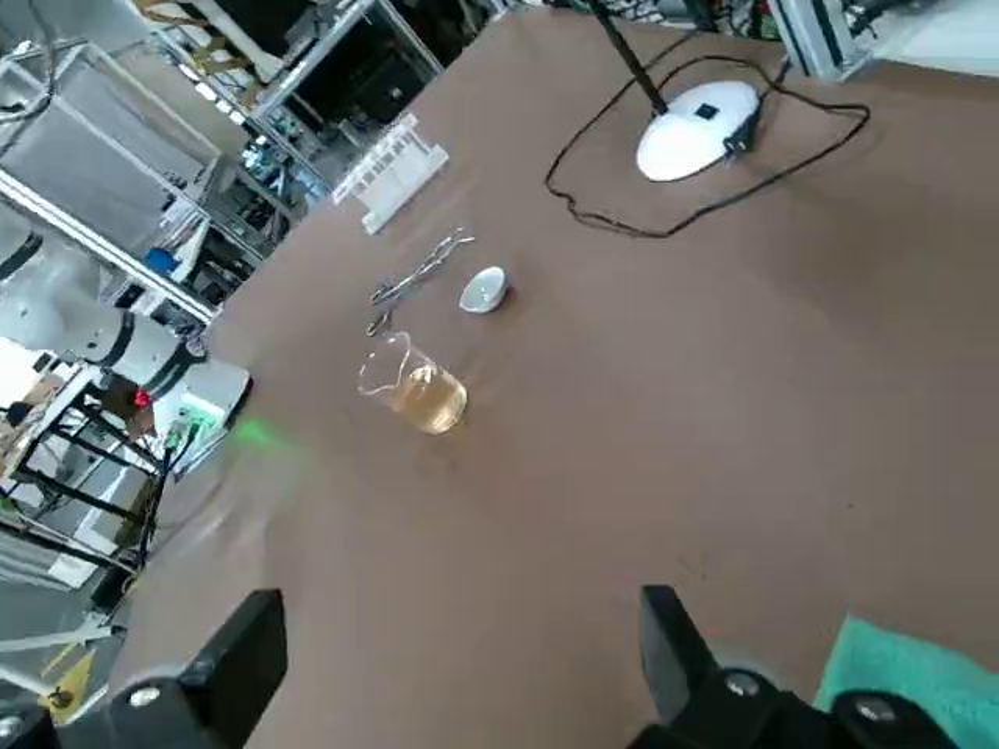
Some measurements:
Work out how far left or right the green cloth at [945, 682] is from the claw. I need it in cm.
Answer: right by 20.7
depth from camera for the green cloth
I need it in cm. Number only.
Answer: 26.9
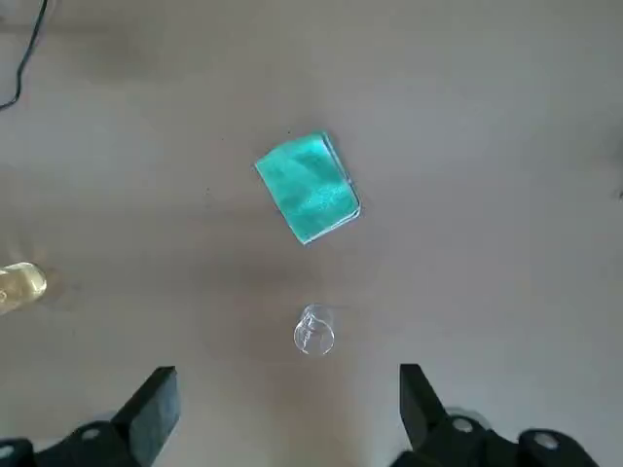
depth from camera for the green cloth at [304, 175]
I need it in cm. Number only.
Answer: 56.6
